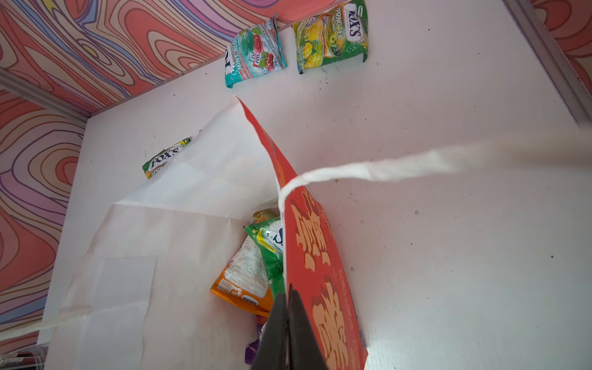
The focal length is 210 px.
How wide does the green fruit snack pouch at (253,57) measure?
14 cm
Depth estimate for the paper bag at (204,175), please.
21 cm
